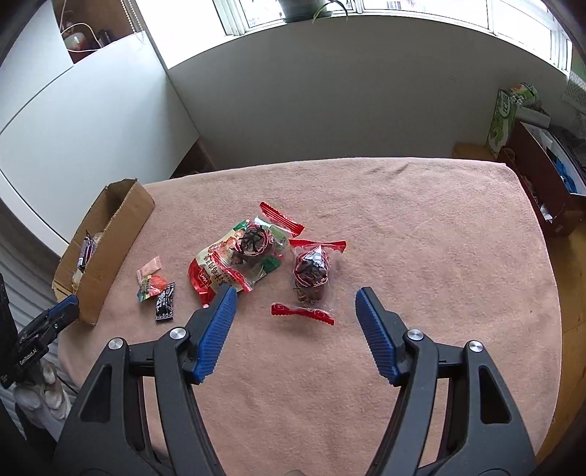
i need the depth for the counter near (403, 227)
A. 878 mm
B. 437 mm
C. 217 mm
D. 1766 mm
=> C
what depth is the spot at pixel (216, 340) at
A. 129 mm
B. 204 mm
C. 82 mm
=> C
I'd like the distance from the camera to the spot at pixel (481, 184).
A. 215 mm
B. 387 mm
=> A
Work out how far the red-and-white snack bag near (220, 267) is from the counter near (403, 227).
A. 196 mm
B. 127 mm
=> A
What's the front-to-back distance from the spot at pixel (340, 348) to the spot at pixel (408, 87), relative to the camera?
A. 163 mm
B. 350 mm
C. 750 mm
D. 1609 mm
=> B
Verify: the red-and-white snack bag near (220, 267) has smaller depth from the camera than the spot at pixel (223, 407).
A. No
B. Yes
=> A
